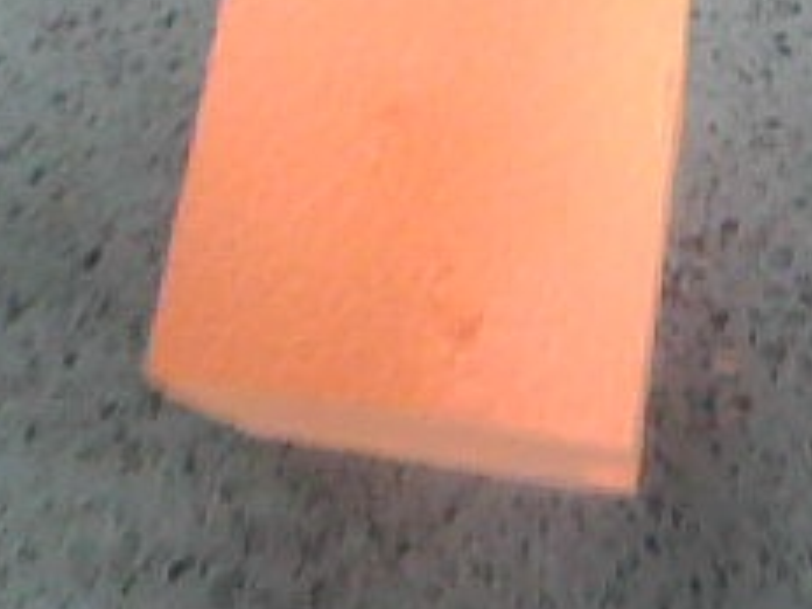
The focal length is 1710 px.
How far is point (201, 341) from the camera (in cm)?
20.5
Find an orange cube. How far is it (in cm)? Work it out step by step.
Location: (428, 190)
Edge pixels: (192, 174), (668, 234)
Size in pixels = sqrt((668 - 192)**2 + (234 - 174)**2) = 480 px
True size ~ 5.9 cm
Distance from the camera = focal length * true size / size in pixels = 1710 * 5.9 / 480 = 21.0 cm
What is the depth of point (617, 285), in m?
0.202
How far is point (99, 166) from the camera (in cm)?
28.0
